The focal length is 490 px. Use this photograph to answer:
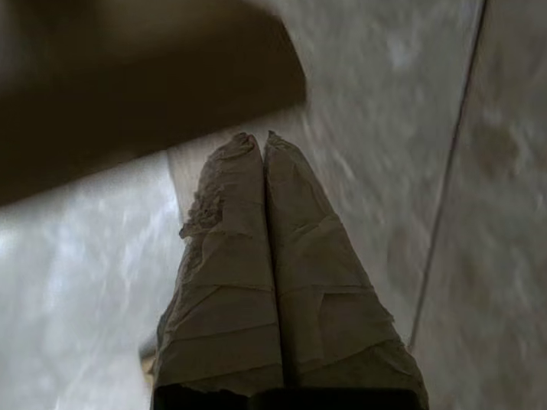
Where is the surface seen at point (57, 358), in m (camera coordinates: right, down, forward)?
(-0.357, 0.253, 0.790)

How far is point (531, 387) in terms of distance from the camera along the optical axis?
202 mm

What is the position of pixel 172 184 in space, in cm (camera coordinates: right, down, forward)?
(-14.9, -3.0, 71.1)

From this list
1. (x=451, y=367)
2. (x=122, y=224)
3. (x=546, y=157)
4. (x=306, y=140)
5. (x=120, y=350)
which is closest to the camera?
(x=546, y=157)

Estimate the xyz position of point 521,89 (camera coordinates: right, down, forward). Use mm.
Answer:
(74, -35, 155)

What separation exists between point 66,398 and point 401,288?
79.6 centimetres

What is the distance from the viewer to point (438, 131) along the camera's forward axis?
0.194 meters

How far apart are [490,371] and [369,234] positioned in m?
0.083

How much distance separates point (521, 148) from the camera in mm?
163

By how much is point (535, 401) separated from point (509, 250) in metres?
0.063

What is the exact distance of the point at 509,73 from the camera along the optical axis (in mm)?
157

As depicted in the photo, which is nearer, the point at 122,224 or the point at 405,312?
the point at 405,312

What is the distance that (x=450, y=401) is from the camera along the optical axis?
25.7 cm

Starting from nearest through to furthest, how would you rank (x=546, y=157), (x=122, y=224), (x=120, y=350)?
(x=546, y=157), (x=122, y=224), (x=120, y=350)

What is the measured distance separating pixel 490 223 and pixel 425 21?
0.250 ft

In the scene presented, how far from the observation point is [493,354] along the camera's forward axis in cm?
21.5

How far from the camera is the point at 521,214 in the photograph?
0.570ft

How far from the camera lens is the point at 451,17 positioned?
0.168 metres

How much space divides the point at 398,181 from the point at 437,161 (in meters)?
0.030

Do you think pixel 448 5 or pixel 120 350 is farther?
pixel 120 350

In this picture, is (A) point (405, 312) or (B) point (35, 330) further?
(B) point (35, 330)

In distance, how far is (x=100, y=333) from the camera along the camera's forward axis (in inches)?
31.82

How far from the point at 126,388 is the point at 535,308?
0.887 metres
